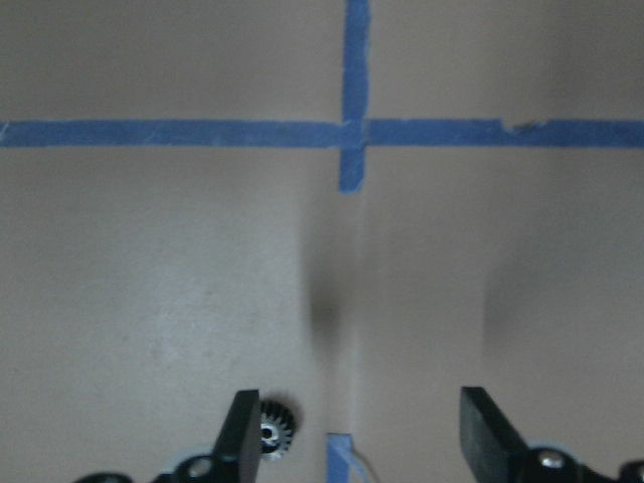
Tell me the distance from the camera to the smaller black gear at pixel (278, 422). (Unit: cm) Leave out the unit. 19.3
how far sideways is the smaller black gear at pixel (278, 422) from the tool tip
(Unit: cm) left by 3.1
